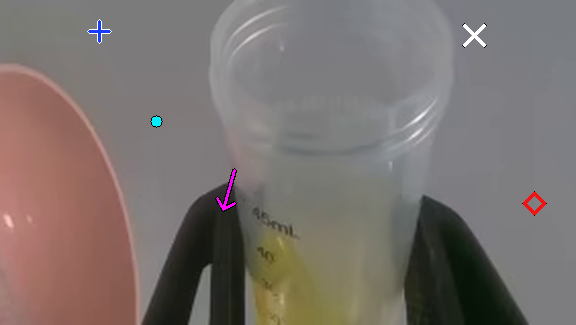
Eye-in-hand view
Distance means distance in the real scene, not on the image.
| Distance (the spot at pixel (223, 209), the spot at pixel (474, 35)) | 22.2 cm |
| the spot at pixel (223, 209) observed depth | 11.8 cm |
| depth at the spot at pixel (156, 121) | 33.6 cm |
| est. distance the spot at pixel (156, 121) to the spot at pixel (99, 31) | 5.0 cm |
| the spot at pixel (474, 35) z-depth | 30.9 cm |
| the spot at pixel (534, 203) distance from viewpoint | 34.4 cm |
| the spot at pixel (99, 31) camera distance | 31.7 cm |
